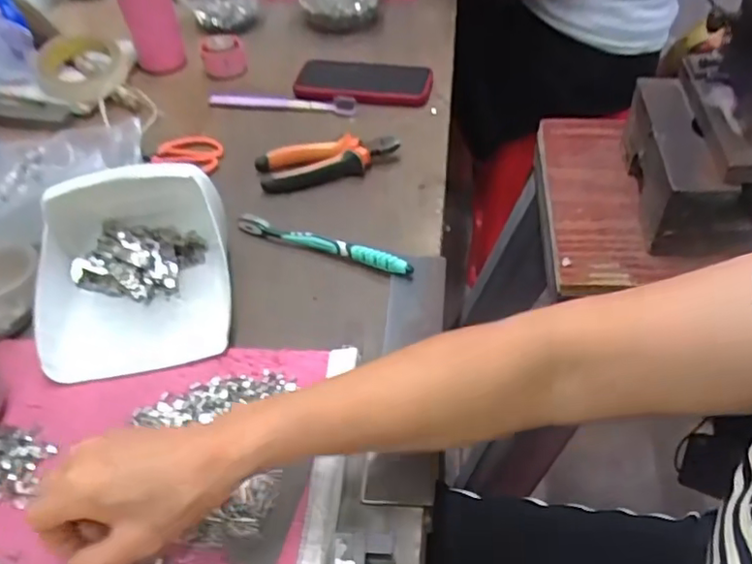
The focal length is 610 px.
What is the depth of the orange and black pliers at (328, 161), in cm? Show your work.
Edges: (258, 173), (400, 145)
True size parallel to the image plane ≈ 15.5 cm
Size in pixels = √((400 − 258)² + (173 − 145)²) = 145 px
Distance from the camera = focal length × true size / size in pixels = 610 × 15.5 / 145 = 65.2 cm
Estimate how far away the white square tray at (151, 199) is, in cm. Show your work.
Edges: (132, 165), (132, 374)
True size parallel to the image plane ≈ 17.5 cm
Size in pixels = 374 − 165 = 209 px
Distance from the camera = focal length × true size / size in pixels = 610 × 17.5 / 209 = 51.1 cm
